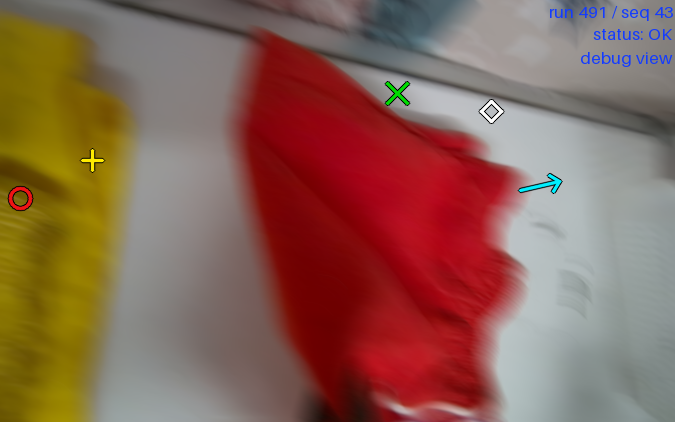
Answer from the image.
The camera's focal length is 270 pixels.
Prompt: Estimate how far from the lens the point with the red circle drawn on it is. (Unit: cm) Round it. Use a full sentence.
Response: Measured from the camera, the point with the red circle drawn on it is 14 cm away.

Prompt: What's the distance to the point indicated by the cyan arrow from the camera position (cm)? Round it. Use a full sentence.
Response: The distance between the lens and the point indicated by the cyan arrow is 36 cm.

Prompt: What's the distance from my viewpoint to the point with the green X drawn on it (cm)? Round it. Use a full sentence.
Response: From where the picture was taken, the point with the green X drawn on it is about 26 cm away.

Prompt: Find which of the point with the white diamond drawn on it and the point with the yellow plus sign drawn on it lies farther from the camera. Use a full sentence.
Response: Of the point with the white diamond drawn on it and the point with the yellow plus sign drawn on it, the camera is farther from the point with the white diamond drawn on it.

